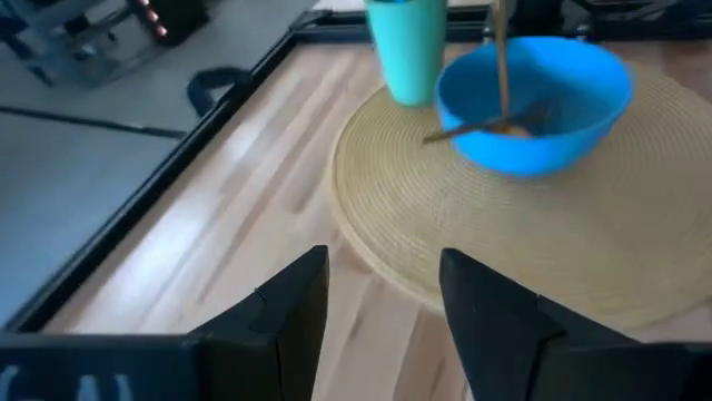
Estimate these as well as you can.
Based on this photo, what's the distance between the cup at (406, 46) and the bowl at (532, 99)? 13.3cm
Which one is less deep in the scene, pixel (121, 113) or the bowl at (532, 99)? the bowl at (532, 99)
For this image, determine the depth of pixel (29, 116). 294.3cm
